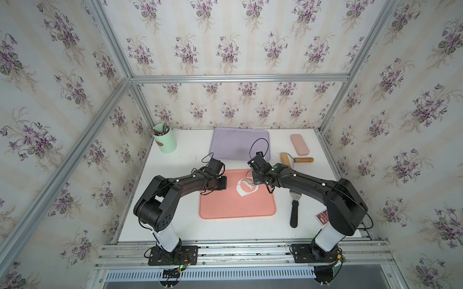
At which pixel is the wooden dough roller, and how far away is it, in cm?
(296, 159), 104.0 cm
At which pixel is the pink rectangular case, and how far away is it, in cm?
(301, 147), 110.8 cm
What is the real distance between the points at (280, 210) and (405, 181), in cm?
51.3
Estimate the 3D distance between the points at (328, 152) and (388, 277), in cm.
65.7
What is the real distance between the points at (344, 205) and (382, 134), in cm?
56.6
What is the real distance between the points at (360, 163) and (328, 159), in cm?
18.2
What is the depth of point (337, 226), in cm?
48.1
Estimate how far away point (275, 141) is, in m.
1.155
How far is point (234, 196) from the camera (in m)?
0.920
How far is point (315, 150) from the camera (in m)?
1.116
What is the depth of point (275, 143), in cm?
115.3
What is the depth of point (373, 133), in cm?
85.9
